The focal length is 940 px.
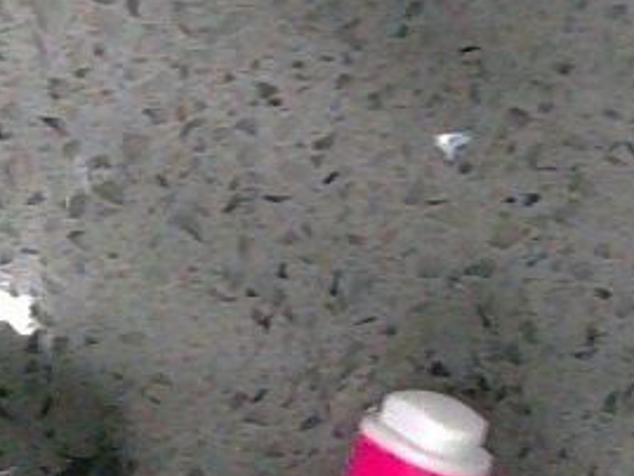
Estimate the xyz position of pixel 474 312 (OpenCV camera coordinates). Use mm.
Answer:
(17, 8, 102)

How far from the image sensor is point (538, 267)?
0.339 feet

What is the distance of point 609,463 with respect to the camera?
10.8cm

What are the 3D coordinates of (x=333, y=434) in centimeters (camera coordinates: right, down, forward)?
(0.2, 2.1, 10.0)

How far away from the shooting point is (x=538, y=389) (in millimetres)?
105

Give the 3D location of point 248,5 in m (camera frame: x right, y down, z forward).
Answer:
(-0.007, -0.023, 0.094)

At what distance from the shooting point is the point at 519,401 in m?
0.10

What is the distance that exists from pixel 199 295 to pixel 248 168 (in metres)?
0.01

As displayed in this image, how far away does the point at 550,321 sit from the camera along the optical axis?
0.342 ft

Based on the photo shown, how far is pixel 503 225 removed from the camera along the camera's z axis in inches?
4.01

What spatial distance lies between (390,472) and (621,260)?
0.04 meters

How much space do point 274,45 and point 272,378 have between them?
1.33 inches

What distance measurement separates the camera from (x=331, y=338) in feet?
0.32

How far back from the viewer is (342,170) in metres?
0.10

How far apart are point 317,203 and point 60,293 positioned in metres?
0.03

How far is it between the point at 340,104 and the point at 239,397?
32 millimetres

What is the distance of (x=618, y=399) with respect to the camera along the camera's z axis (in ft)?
0.35
